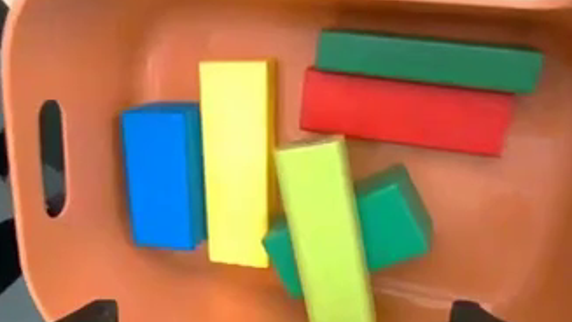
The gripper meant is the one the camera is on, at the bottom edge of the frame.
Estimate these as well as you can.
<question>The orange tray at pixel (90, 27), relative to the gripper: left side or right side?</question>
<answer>Left, as far as I can tell.</answer>
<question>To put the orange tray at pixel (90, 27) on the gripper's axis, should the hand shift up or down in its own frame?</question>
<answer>You'd move up.</answer>
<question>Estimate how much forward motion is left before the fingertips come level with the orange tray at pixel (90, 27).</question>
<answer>0.129 m.</answer>
